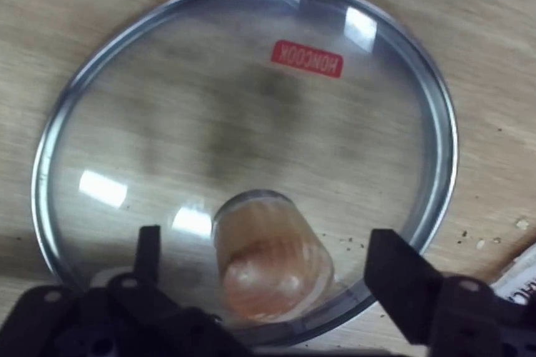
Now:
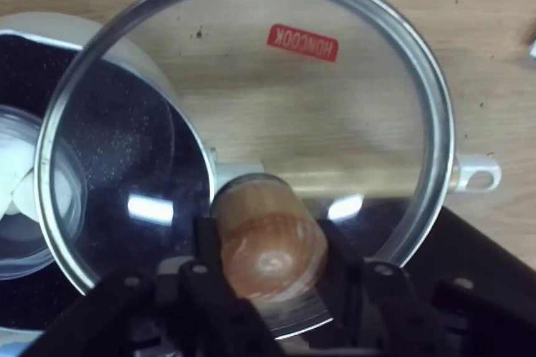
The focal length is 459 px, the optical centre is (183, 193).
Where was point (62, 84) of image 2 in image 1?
moved
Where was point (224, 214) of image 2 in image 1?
moved
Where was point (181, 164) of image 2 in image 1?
moved
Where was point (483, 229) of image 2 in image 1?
out of view
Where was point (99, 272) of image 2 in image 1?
moved
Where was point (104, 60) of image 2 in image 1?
moved
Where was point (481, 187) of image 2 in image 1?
out of view
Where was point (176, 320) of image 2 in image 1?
on the gripper
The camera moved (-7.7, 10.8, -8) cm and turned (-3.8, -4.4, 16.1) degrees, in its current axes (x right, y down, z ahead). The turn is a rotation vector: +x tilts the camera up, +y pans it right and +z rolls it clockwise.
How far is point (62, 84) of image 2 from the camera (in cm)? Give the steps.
In image 1: it moved, so can't triangulate
Depth ≈ 17.0 cm
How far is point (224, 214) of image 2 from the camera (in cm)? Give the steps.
In image 1: it moved, so can't triangulate
Depth ≈ 15.8 cm
